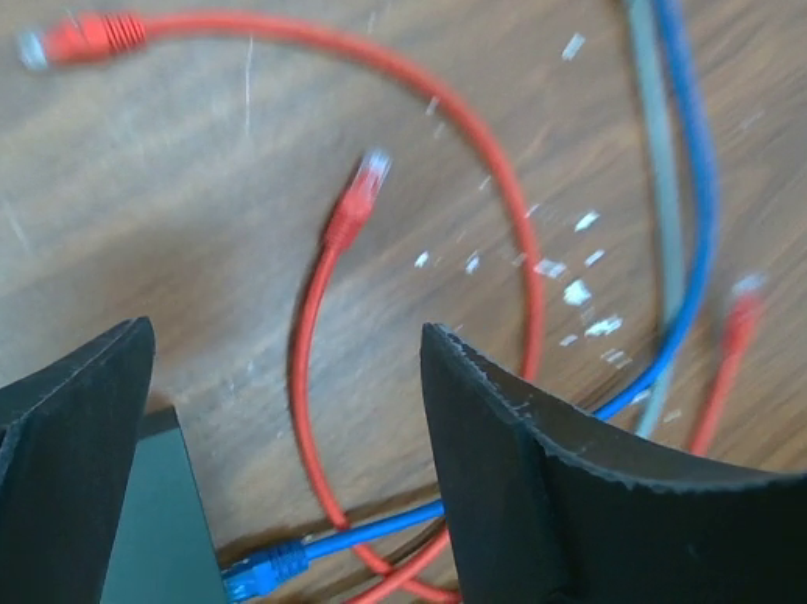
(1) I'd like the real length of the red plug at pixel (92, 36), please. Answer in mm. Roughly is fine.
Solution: about 44 mm
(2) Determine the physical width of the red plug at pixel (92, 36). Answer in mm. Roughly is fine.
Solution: about 16 mm
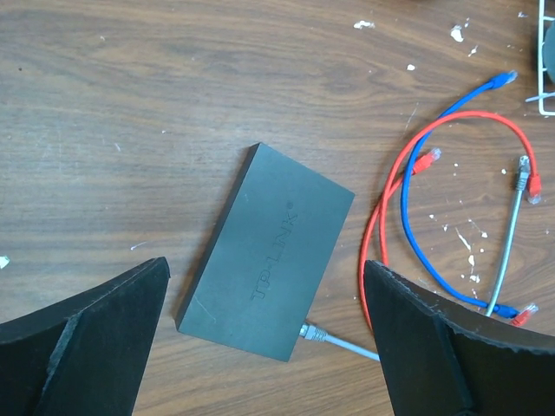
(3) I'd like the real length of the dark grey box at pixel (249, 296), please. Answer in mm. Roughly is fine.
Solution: about 156 mm
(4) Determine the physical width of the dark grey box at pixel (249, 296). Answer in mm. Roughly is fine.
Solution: about 101 mm
